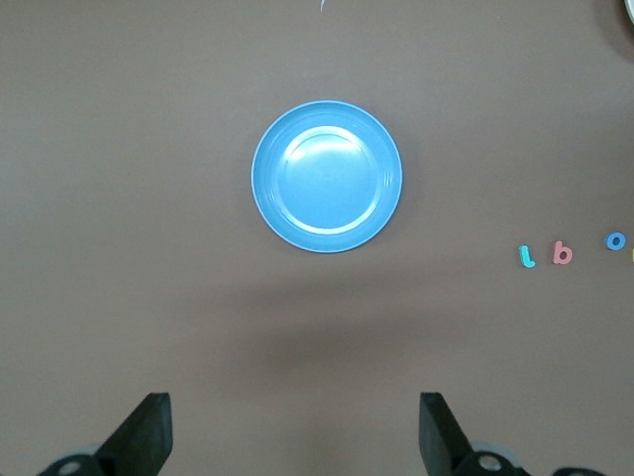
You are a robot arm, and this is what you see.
Find a blue plate and give the pixel.
[326, 176]

